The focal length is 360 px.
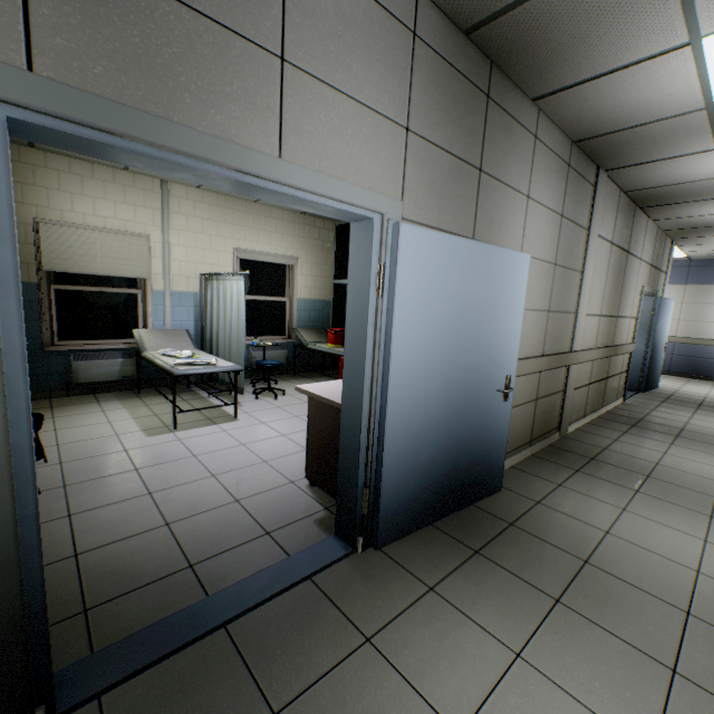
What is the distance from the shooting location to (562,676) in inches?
62.8

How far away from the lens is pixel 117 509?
2615 millimetres

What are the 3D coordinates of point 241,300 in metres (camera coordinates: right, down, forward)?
(-1.59, -0.78, 4.92)

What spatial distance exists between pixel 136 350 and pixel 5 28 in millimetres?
5165

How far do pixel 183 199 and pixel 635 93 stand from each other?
5.86 metres

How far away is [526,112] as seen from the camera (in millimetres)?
2898

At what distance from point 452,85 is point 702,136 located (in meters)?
2.81

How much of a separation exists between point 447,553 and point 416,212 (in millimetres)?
2205

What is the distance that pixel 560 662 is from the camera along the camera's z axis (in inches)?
65.4

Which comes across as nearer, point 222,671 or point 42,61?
point 42,61

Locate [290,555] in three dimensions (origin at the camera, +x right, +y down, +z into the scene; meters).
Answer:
(-0.42, 1.25, 2.25)

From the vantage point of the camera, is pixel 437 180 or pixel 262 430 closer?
pixel 437 180

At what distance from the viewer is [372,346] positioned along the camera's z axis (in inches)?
83.7

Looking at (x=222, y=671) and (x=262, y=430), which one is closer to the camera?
(x=222, y=671)

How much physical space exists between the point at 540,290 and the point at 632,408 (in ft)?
14.4

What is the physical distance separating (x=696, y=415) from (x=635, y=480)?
13.2 feet

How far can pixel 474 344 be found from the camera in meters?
2.58

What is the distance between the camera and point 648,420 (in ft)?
18.8

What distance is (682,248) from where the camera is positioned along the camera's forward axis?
8.43 m

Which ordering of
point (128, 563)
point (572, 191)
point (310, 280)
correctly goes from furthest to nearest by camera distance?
point (310, 280), point (572, 191), point (128, 563)

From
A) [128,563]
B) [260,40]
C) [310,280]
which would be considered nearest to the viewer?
[260,40]

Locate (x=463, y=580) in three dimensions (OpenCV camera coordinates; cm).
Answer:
(63, 133, 212)

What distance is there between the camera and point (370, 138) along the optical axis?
1.89 meters
